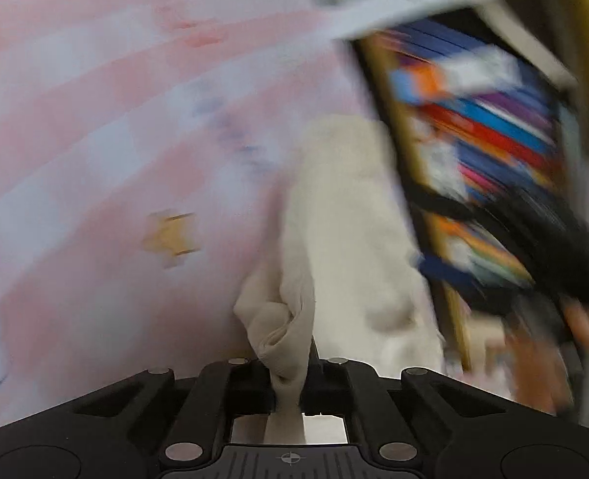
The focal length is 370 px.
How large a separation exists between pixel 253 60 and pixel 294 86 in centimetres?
5.0

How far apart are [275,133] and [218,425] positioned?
203 mm

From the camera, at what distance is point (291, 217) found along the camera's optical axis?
0.750 ft

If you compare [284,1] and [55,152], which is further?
[284,1]

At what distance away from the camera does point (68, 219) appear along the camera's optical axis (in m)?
0.11

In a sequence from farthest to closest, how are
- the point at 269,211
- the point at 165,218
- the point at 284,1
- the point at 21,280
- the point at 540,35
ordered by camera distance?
the point at 540,35, the point at 284,1, the point at 269,211, the point at 165,218, the point at 21,280

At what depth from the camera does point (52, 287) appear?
4.05 inches

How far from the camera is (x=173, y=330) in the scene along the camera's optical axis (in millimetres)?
143

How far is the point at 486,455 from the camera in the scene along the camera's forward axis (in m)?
0.05

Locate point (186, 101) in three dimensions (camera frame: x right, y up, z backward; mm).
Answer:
(-55, 71, -172)

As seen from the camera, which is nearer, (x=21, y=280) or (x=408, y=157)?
(x=21, y=280)

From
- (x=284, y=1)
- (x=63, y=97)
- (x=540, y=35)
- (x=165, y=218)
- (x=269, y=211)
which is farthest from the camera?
(x=540, y=35)

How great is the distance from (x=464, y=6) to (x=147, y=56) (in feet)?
1.32

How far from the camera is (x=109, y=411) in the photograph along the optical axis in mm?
73

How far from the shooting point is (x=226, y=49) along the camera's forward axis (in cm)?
20.6

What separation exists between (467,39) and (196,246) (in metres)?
0.45

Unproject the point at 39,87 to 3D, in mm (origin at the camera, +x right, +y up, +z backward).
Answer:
(-96, 59, -104)

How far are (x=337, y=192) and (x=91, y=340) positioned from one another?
0.21 metres

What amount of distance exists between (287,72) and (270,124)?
0.07 meters

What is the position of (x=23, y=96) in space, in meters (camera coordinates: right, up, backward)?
(-0.099, 0.054, -0.098)

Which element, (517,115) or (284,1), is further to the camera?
(517,115)

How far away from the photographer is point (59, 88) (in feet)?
0.37

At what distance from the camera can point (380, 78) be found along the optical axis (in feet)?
1.35
